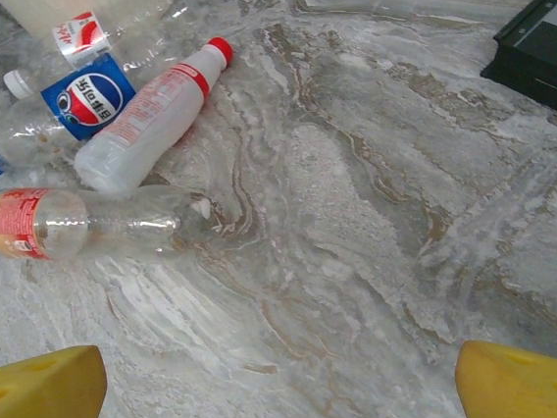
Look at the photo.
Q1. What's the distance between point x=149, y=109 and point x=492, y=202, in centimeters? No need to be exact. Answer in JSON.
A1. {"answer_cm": 30}

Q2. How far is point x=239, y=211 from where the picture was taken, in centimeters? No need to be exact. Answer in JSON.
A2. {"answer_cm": 34}

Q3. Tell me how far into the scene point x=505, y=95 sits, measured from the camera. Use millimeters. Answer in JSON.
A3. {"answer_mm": 347}

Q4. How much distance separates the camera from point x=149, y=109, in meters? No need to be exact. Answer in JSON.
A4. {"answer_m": 0.34}

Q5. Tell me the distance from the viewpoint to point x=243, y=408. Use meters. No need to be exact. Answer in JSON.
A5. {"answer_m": 0.26}

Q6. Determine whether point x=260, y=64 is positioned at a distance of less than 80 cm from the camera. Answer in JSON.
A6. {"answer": true}

